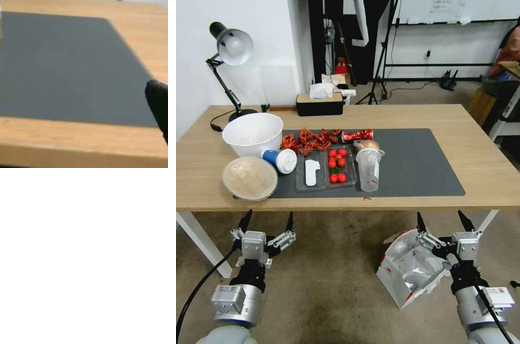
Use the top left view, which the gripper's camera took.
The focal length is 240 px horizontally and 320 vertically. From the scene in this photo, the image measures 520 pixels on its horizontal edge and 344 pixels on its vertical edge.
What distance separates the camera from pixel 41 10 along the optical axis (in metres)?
0.64

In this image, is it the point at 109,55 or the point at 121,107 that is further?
the point at 109,55

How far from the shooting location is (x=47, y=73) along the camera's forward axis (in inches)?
13.86

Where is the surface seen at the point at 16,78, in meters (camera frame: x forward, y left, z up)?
(0.324, 0.094, 0.005)

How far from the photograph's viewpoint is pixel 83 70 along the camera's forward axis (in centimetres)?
37.6

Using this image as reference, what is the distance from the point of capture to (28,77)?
335mm

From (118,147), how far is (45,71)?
15.0 cm

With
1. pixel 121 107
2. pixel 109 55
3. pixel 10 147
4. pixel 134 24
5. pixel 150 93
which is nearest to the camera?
pixel 150 93

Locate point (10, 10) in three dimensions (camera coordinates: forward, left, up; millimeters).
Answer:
(596, 190, 145)

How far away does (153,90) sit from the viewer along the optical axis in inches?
4.92

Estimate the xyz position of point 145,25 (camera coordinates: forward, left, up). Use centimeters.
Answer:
(63.0, -14.8, 10.9)

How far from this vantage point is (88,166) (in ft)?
0.79

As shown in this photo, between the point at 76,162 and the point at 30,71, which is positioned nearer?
the point at 76,162

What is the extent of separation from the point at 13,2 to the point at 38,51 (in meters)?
0.33

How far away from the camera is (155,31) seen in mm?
591

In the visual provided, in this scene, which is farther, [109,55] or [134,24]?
[134,24]

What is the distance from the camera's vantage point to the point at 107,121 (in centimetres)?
28.1

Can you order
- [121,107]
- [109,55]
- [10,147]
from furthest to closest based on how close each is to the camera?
[109,55]
[121,107]
[10,147]

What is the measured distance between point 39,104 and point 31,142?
0.193 ft

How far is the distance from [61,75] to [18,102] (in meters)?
0.09

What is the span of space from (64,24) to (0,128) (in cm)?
34.9

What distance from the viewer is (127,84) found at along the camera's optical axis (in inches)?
14.34

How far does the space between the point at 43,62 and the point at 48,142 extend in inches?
6.50
